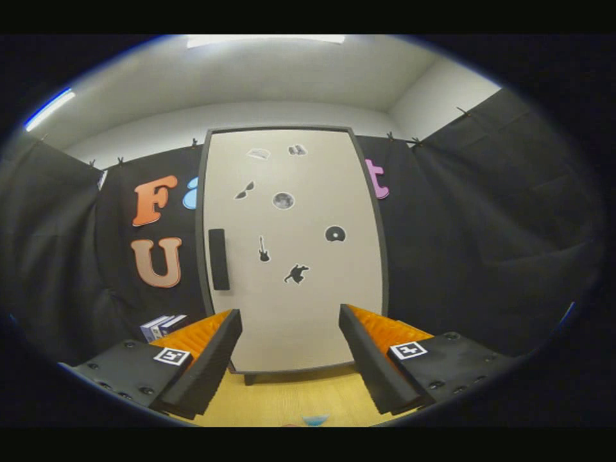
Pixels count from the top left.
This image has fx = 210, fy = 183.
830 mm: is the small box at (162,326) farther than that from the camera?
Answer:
No.
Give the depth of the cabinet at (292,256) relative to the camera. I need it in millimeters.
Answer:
About 419 mm.
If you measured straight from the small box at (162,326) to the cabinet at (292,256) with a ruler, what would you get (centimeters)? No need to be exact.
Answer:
About 47 cm.
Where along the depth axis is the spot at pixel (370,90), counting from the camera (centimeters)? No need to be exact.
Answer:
About 190 cm.
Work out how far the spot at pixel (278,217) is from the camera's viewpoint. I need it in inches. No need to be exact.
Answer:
About 17 in.
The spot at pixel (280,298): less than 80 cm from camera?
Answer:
Yes.
